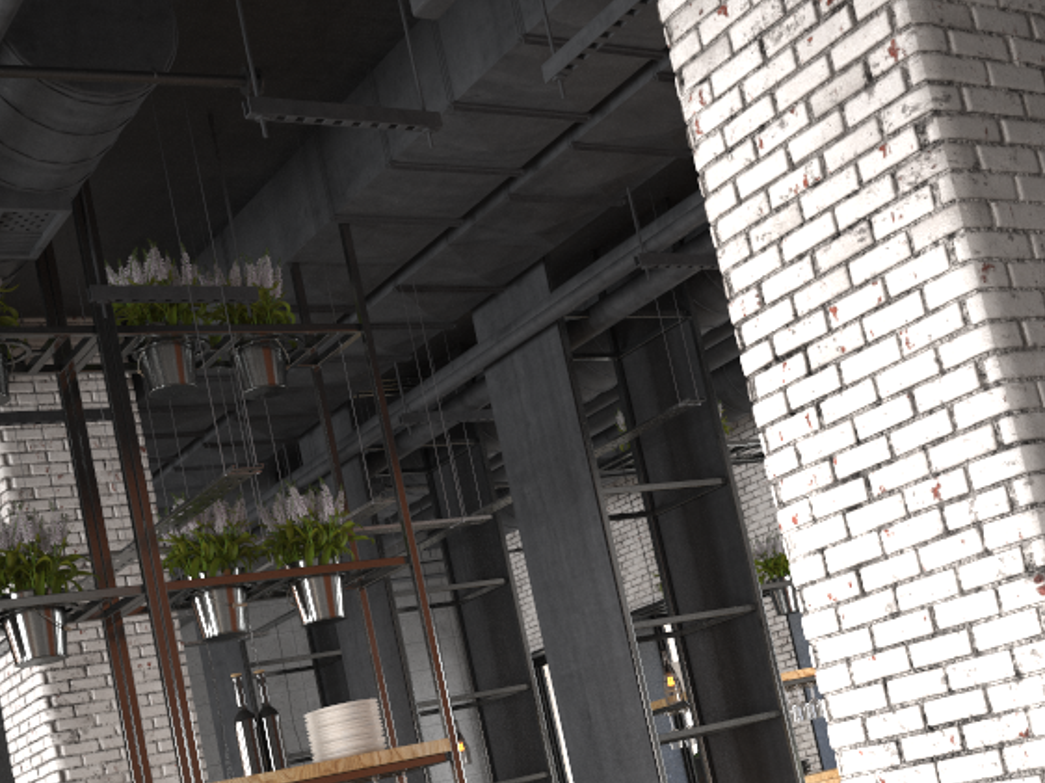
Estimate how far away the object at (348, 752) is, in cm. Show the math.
Endpoints: (312, 755), (386, 745)
Real size ≈ 34.0 cm
Apparent size = √((386 - 312)² + (755 - 745)²) = 75 px
Focal length ≈ 1650 px
Distance from the camera = focal length · real size / apparent size = 1650 · 34.0 / 75 = 748.0 cm
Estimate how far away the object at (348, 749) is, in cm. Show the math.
Endpoints: (311, 751), (386, 743)
Real size ≈ 34.1 cm
Apparent size = √((386 - 311)² + (751 - 743)²) = 75 px
Distance from the camera = focal length · real size / apparent size = 1650 · 34.1 / 75 = 750.2 cm
